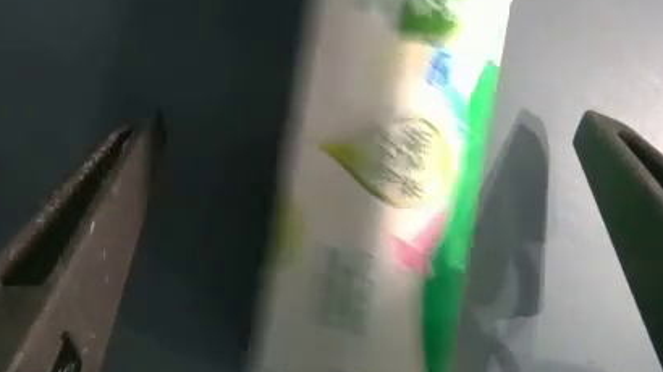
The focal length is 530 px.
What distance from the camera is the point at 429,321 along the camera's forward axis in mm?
101

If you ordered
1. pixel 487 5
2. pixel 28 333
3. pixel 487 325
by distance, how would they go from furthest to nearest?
pixel 487 325
pixel 487 5
pixel 28 333

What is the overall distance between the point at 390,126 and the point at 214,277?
0.281 ft

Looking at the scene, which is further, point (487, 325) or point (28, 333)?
point (487, 325)

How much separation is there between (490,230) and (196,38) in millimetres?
99

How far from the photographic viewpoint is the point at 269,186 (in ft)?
0.51

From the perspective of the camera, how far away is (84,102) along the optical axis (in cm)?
15.5

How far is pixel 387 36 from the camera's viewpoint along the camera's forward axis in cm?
9.3

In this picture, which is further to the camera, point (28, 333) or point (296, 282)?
point (296, 282)

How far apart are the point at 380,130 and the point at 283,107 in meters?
0.07

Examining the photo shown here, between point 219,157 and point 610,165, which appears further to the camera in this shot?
point 219,157

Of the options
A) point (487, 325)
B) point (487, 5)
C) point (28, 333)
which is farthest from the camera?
point (487, 325)

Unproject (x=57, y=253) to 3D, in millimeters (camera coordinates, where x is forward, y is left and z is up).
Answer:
(89, 46, -11)

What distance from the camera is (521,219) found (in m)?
0.14

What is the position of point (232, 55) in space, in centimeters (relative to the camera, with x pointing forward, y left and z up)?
(15.3, 2.9, 3.8)

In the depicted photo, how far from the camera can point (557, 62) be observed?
0.14 metres

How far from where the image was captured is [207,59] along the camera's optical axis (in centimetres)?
15.3

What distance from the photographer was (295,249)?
0.337ft

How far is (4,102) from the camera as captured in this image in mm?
158

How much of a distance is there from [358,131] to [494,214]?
6.2 cm

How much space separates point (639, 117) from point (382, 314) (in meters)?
0.09

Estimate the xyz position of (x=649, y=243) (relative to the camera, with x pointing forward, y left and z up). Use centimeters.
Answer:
(9.9, -5.9, -1.1)

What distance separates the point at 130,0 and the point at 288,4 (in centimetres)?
4.7
